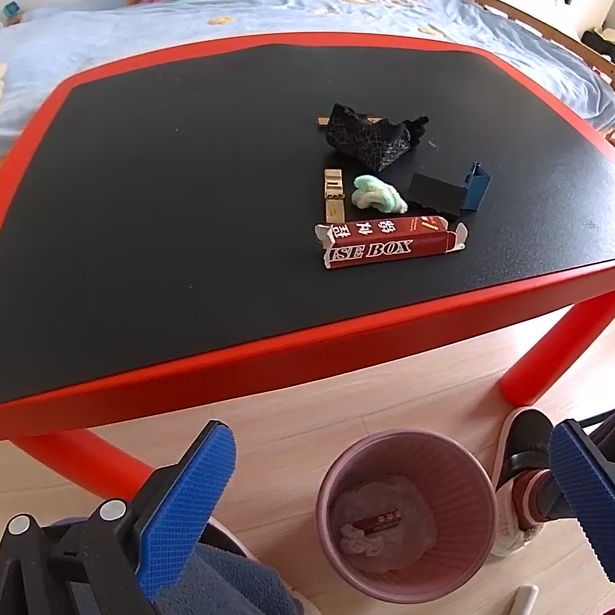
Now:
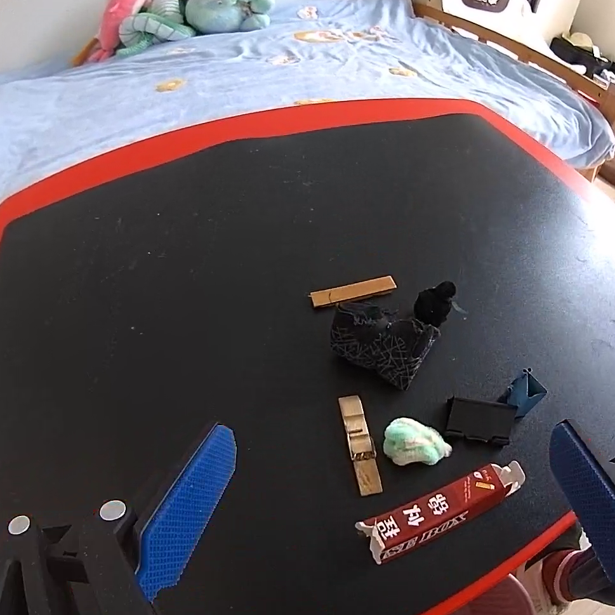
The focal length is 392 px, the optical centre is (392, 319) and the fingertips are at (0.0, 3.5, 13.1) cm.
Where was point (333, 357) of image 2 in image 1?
[328, 153]
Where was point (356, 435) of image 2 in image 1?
[332, 186]
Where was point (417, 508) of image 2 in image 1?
[368, 225]
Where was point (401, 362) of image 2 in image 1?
[376, 144]
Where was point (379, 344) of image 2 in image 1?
[362, 133]
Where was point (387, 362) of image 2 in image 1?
[366, 145]
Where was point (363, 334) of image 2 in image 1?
[351, 125]
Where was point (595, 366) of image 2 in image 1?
[551, 204]
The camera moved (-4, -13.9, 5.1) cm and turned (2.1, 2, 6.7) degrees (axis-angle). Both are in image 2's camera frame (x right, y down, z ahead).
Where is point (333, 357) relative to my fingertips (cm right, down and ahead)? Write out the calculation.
In image 1: (328, 153)
Lens distortion: too large to triangulate
Estimated depth ≈ 24.0 cm
Right of the camera = (x − centre x) × depth ÷ focal length = (333 − 392) × 24.0 ÷ 392 = -3.6 cm
Down from the camera = (y − centre y) × depth ÷ focal length = (357 − 319) × 24.0 ÷ 392 = 2.3 cm
From the fingertips = (right, down, depth) − fingertips = (-3.6, 2.3, 24.0) − (0.0, 3.5, 13.1) = (-3.6, -1.2, 10.9) cm
Between the fingers? no
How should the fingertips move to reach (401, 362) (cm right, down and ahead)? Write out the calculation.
In image 1: (376, 144)
Lens distortion: too large to triangulate
Estimated depth ≈ 21.9 cm
Right of the camera = (x − centre x) × depth ÷ focal length = (401 − 392) × 21.9 ÷ 392 = 0.5 cm
Down from the camera = (y − centre y) × depth ÷ focal length = (362 − 319) × 21.9 ÷ 392 = 2.4 cm
From the fingertips = (right, down, depth) − fingertips = (0.5, 2.4, 21.9) − (0.0, 3.5, 13.1) = (0.5, -1.1, 8.8) cm
Between the fingers? no
